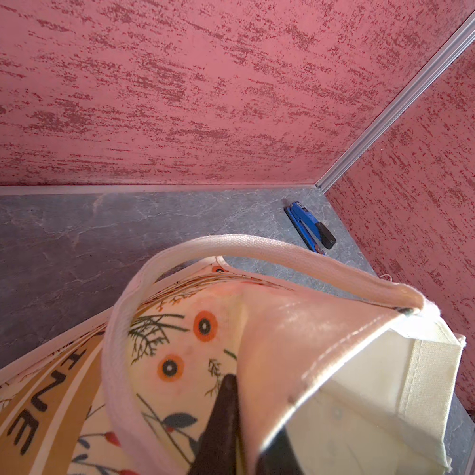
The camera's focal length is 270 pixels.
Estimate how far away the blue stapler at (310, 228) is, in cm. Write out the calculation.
Actual span ≈ 14.0 cm
Edges: (290, 205), (327, 248)
Apparent span = √((327 − 290)² + (248 − 205)²) = 57 px
Distance from the camera = focal length × actual span / apparent span = 270 × 14.0 / 57 = 66.3 cm
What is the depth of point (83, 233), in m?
0.41
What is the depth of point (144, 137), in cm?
44.9
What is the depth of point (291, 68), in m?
0.47
